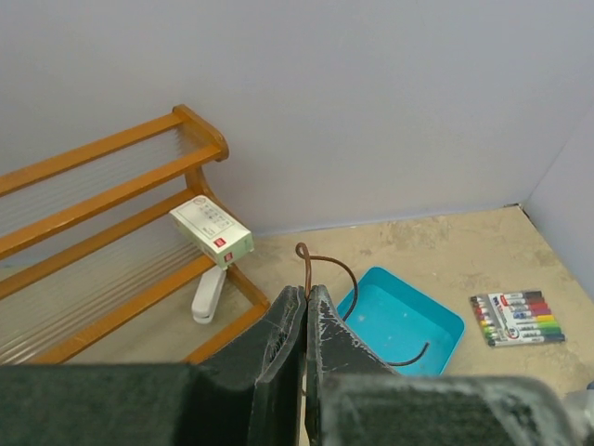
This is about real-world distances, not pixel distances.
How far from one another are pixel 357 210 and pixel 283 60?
0.35m

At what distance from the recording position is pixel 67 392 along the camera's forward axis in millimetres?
33

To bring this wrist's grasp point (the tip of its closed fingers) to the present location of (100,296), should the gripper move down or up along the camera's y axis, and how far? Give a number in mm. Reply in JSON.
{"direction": "down", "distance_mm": 90}

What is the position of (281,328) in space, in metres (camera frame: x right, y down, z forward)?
(-0.004, 0.026, 0.098)

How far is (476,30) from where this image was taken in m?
0.56

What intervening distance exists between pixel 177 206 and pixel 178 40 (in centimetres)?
21.2

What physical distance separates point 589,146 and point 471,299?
38.4 cm

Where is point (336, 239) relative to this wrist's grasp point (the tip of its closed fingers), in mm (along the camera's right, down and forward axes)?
(76, 6, 646)

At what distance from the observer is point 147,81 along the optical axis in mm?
527

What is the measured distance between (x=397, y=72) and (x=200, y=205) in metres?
0.35

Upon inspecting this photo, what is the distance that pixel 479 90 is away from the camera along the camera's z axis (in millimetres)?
642

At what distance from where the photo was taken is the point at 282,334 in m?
0.09

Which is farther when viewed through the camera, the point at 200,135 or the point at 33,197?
the point at 33,197

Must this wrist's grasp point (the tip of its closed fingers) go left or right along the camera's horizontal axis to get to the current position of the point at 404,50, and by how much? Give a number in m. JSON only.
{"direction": "right", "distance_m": 0.150}

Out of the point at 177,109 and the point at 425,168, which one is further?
the point at 425,168

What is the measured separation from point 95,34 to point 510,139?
27.53 inches

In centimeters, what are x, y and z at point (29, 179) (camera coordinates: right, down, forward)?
(-28.3, -4.6, 44.5)

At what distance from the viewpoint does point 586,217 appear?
0.75 metres

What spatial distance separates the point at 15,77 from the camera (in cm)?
49.6

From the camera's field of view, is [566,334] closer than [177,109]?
No

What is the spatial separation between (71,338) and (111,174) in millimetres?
245

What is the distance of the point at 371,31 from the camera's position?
1.745ft

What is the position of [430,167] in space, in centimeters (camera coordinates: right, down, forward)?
(25.9, -10.7, 75.5)

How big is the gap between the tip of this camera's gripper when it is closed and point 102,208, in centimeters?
34.7

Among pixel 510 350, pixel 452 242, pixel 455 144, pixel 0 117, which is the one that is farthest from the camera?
pixel 452 242

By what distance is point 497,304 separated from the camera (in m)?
0.69

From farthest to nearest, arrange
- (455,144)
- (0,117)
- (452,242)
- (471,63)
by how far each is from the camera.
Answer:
(452,242), (455,144), (471,63), (0,117)
